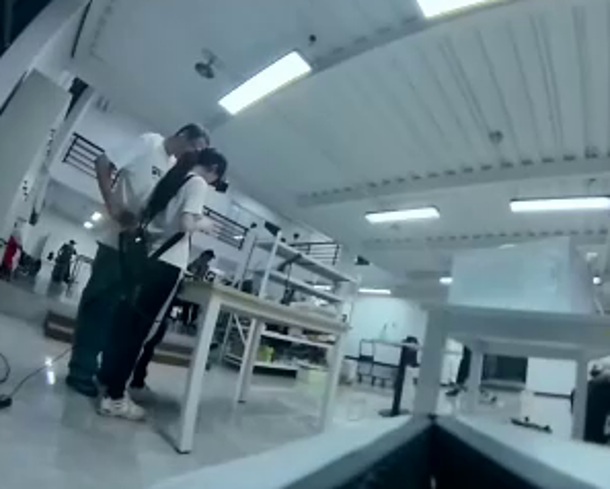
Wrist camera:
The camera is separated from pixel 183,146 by 1.8 meters.
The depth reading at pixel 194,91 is 3.4 meters.
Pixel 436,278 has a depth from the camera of 4.4 meters.
